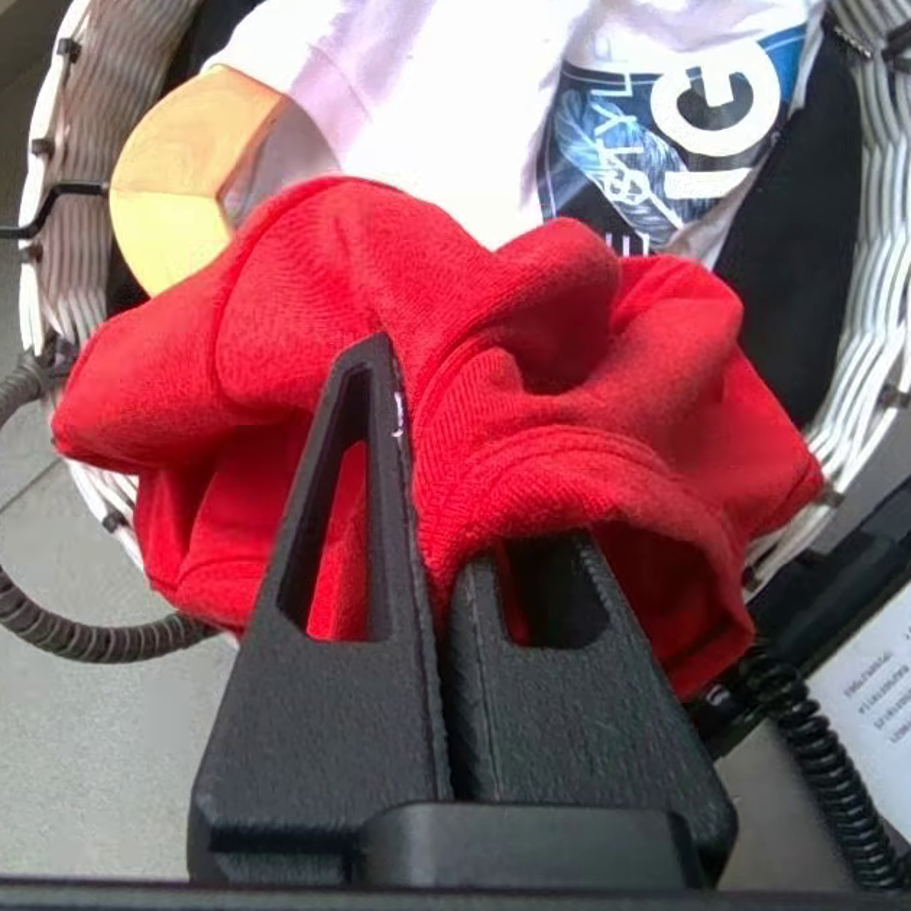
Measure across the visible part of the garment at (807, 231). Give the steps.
True size ≈ 4.8 cm
Edges: (734, 217), (855, 240)
Apparent size = √((855 - 734)² + (240 - 217)²) = 123 px
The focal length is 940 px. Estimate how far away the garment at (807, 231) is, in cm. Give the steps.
Depth = focal length · true size / apparent size = 940 · 4.8 / 123 = 36.7 cm
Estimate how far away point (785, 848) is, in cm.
41.6
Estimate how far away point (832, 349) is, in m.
0.36
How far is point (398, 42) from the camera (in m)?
0.37
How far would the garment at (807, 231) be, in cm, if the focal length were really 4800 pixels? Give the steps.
Depth = focal length · true size / apparent size = 4800 · 4.8 / 123 = 187.3 cm
